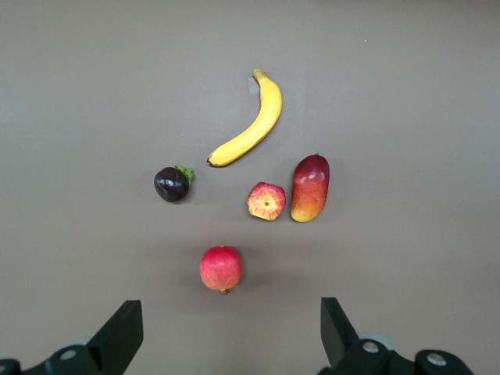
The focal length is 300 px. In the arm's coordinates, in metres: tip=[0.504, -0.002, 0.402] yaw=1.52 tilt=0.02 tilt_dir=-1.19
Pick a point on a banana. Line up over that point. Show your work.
Banana: pixel (230, 151)
Going straight down, the gripper lands at: (249, 208)
Offset right in the image: about -0.034 m
Offset up in the image: about 0.095 m
Image right, in the arm's axes = (cos(yaw), sin(yaw)) = (cos(1.52), sin(1.52)) = (0.051, 0.999)
Image up, in the arm's axes = (-sin(yaw), cos(yaw)) = (-0.999, 0.051)
Move = offset right * image right + offset up * image up = -0.034 * (0.051, 0.999) + 0.095 * (-0.999, 0.051) = (-0.097, -0.029) m
Target = tip + move = (0.504, -0.002) + (-0.097, -0.029) = (0.407, -0.031) m
Distance to move = sqrt((-0.097)^2 + (-0.029)^2) = 0.101 m
Lined up before moving (within 0.02 m)? 0.101 >= 0.02, so no
